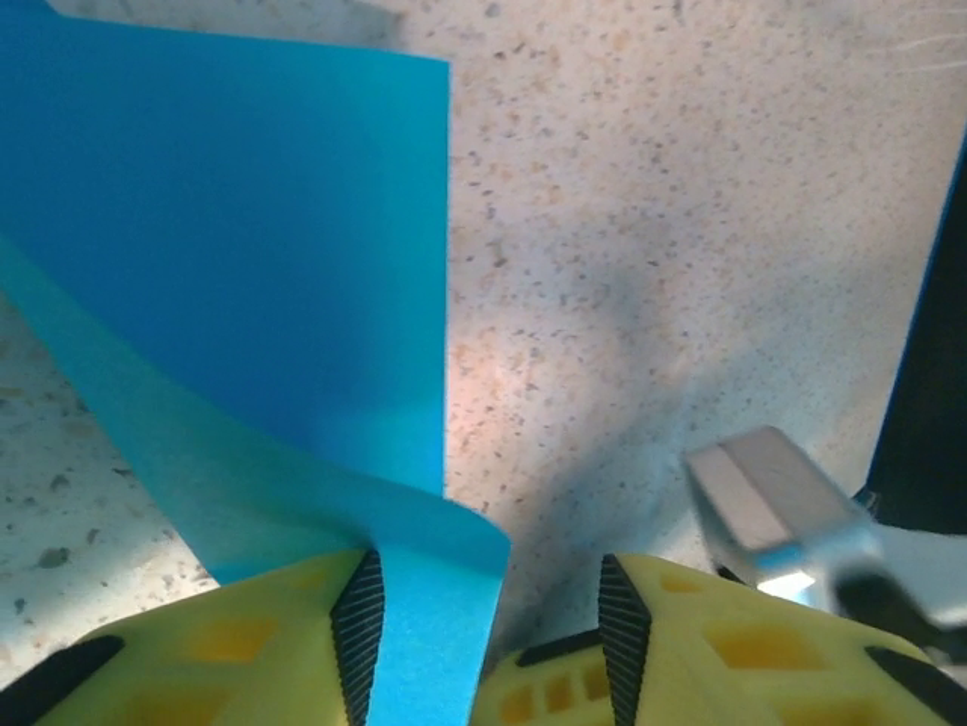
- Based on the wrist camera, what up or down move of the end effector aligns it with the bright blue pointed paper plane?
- up: 0.055 meters
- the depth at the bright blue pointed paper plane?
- 0.084 meters
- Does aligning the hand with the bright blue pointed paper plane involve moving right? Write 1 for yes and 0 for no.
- 0
